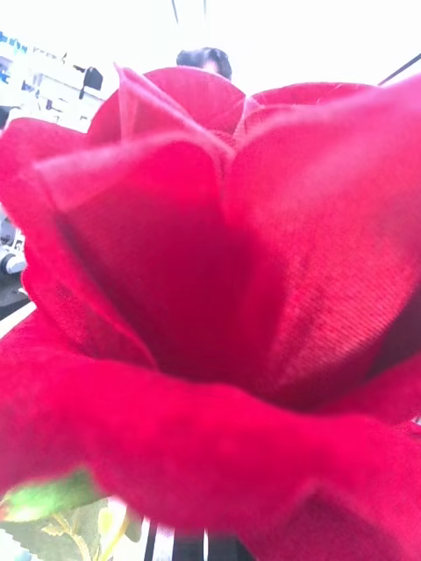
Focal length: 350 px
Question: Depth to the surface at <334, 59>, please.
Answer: ~121.8 inches.

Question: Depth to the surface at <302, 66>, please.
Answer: ~131.5 inches.

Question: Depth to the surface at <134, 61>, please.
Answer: ~143.9 inches.

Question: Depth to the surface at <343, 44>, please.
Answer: ~113.7 inches.

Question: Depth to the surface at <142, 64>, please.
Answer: ~143.5 inches.

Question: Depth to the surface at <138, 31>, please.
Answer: ~139.1 inches.

